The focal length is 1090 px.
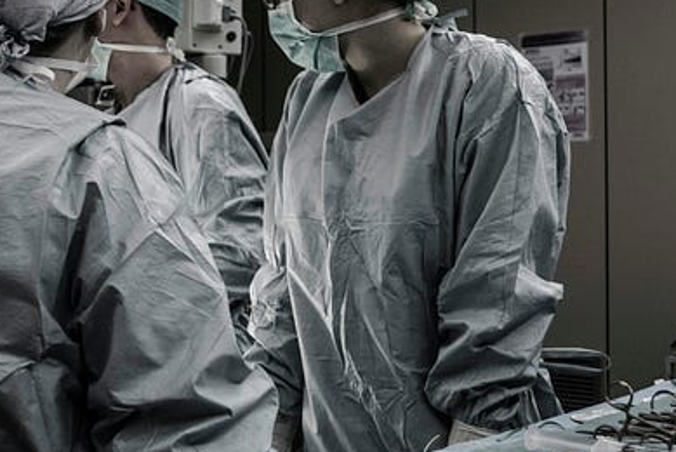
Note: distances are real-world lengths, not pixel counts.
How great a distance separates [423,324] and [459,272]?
153 mm

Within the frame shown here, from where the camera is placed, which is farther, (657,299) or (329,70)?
(657,299)

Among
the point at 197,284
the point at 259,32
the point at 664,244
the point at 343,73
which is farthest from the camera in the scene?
the point at 259,32

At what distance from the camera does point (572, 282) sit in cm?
517

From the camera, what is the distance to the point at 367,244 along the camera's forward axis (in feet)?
6.39

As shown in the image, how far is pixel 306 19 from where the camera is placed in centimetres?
209

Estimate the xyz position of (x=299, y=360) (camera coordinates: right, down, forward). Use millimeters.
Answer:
(-74, 262, 2132)

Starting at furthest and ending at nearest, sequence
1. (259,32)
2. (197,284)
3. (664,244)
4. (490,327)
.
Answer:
(259,32) → (664,244) → (490,327) → (197,284)

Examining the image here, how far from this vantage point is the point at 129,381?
1.26m

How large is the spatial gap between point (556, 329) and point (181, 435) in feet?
13.7

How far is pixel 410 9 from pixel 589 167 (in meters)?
3.20

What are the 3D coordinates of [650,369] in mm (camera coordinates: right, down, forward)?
(1407, 644, 4939)

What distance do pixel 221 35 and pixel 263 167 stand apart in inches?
14.3

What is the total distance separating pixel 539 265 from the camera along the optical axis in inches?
75.0

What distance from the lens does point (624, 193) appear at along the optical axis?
499cm

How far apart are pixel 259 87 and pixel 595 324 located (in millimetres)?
2478

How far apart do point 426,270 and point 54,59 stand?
766 millimetres

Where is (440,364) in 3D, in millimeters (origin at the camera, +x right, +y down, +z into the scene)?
(169, 228, 1813)

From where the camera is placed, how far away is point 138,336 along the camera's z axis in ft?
4.13

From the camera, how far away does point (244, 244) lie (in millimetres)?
2606

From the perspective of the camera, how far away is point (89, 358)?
129 centimetres

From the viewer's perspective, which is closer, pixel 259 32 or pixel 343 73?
pixel 343 73

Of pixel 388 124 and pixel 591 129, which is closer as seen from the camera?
pixel 388 124
